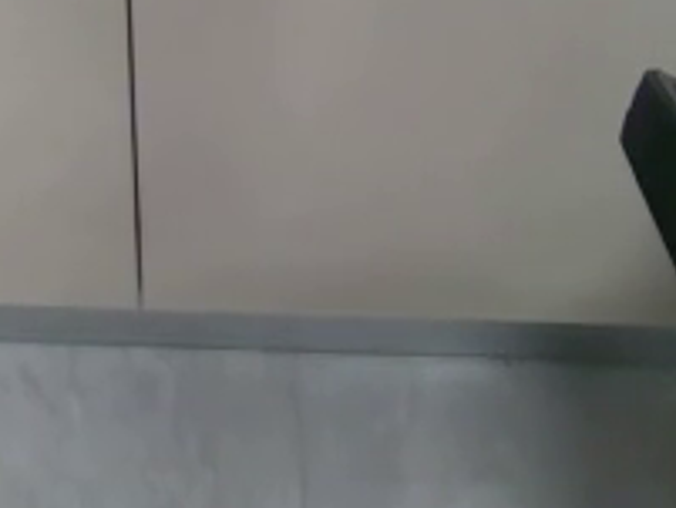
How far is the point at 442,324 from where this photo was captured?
909mm

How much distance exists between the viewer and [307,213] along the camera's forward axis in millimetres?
740

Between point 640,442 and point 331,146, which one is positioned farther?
point 640,442

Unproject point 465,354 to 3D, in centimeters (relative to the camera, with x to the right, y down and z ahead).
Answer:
(9.8, 7.9, 93.6)

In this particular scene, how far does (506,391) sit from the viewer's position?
92.0cm

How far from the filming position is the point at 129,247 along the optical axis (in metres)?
0.755

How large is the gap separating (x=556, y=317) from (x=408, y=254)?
0.129 meters

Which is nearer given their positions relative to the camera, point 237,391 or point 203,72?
point 203,72

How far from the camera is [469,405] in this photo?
2.971 feet

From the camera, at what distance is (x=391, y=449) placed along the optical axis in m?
0.874

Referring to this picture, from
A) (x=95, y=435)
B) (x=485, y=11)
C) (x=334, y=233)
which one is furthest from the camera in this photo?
(x=95, y=435)

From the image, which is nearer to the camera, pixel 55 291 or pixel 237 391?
pixel 55 291

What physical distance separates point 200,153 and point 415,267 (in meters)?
0.182

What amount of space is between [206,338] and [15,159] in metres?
0.269

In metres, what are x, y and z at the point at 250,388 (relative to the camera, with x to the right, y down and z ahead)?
(-0.073, 0.105, 0.890)

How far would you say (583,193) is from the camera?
74.2 cm

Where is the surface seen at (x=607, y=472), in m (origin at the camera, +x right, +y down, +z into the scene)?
(0.195, 0.161, 0.888)

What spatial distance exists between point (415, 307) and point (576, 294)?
111mm

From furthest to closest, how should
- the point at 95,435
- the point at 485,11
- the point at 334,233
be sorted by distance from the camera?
the point at 95,435, the point at 334,233, the point at 485,11

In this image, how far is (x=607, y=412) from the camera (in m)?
0.919

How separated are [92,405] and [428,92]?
381mm

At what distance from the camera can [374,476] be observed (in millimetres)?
858

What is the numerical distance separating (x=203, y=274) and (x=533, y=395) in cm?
29.8
